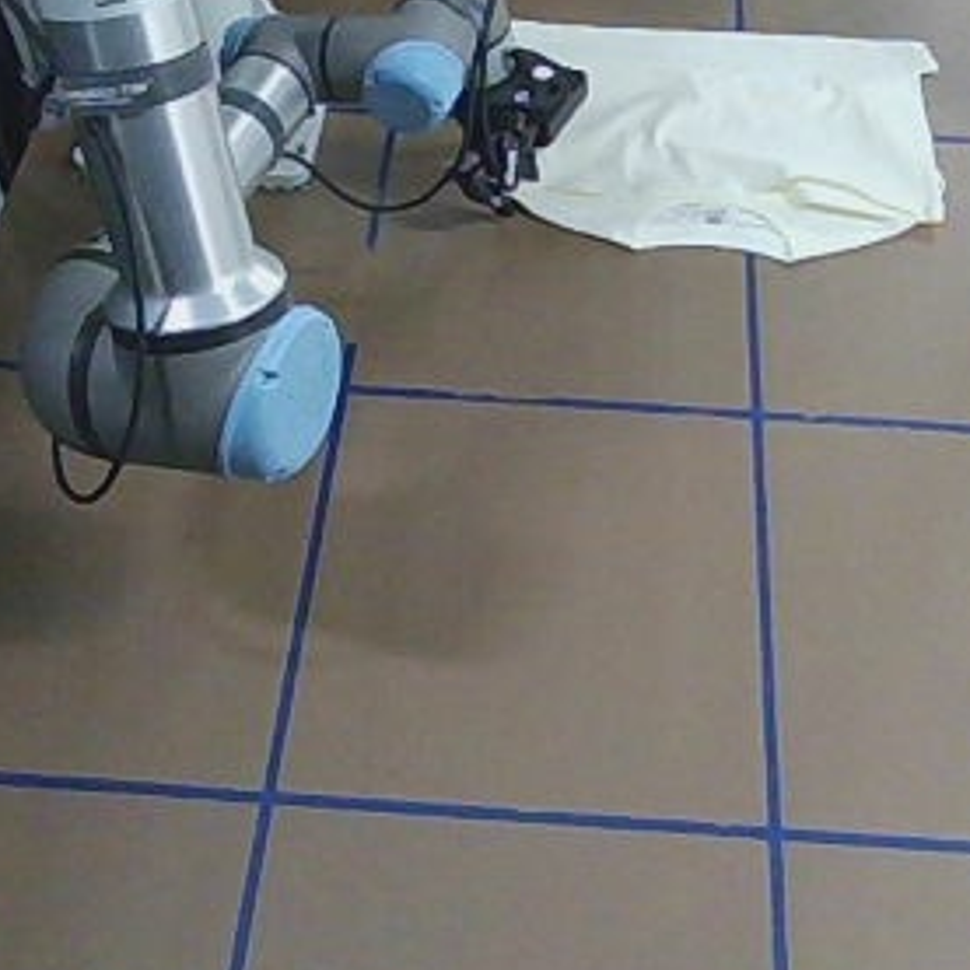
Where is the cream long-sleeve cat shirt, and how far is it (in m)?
(775, 145), 1.449 m
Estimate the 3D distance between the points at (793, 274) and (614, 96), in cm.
30.7
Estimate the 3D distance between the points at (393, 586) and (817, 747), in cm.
37.9
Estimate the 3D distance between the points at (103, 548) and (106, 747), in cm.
18.9
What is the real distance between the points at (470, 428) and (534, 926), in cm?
45.7
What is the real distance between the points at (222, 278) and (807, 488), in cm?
61.9
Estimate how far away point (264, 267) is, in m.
0.814
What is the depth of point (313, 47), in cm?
110.0
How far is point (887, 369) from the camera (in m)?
1.268
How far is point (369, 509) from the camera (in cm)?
117.5
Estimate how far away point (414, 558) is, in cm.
114.3
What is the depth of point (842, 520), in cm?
116.9
